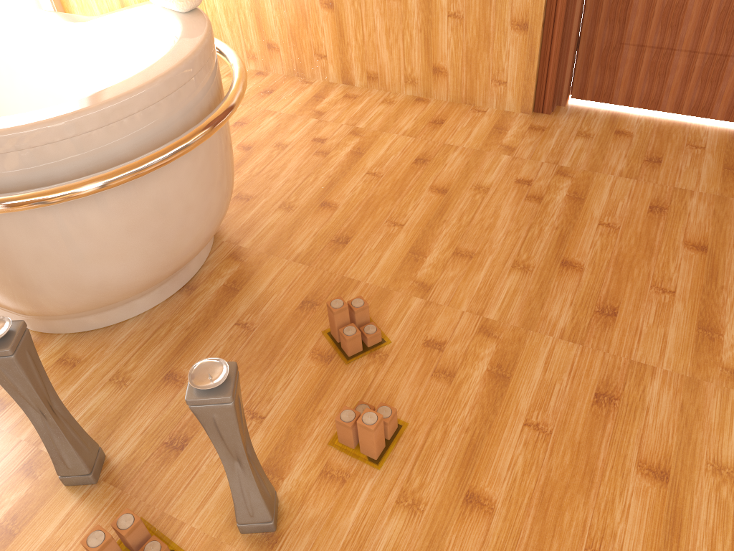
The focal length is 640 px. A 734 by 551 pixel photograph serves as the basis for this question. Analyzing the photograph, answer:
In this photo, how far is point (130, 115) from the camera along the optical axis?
139cm

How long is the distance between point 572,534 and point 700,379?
554mm

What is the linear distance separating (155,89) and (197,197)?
1.08ft

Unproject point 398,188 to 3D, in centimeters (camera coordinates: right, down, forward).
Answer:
(11, -31, 226)

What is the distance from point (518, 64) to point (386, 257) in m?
1.06

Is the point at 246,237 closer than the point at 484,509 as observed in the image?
No

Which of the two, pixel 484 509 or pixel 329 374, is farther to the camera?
pixel 329 374

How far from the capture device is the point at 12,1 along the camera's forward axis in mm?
3226

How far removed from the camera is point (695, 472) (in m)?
1.38

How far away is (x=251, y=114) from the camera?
2753 mm

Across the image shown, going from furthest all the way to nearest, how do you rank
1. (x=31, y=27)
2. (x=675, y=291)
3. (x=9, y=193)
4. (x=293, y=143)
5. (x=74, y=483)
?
(x=293, y=143)
(x=31, y=27)
(x=675, y=291)
(x=74, y=483)
(x=9, y=193)

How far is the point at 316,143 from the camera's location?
8.31 feet

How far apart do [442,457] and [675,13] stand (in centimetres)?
183

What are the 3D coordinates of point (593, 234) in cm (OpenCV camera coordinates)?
(71, -13, 200)

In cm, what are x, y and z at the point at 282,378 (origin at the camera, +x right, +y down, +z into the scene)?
(-22, 27, 165)

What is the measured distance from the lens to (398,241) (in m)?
2.04

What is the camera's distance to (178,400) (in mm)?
1614

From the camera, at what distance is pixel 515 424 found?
1497 millimetres

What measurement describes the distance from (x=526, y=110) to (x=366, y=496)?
179cm

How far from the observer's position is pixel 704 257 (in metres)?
1.89

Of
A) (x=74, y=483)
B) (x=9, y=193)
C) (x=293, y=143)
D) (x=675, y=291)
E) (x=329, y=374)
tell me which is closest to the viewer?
(x=9, y=193)

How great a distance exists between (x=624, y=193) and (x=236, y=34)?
193 centimetres

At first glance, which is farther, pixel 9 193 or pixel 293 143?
pixel 293 143
